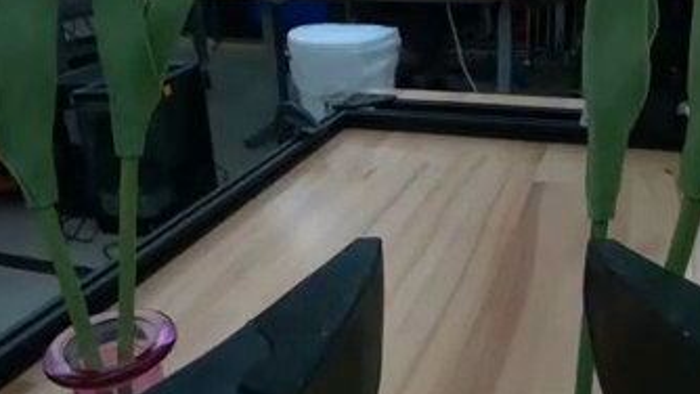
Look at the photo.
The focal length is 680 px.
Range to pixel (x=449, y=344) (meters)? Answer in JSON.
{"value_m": 0.428}
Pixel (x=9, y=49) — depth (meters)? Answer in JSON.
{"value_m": 0.187}
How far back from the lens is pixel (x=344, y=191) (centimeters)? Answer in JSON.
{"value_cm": 66.5}
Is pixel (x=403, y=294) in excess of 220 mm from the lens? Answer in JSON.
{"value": true}
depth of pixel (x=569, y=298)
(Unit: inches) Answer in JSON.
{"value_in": 18.1}
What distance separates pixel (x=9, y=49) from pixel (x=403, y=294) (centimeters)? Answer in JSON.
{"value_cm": 34.4}
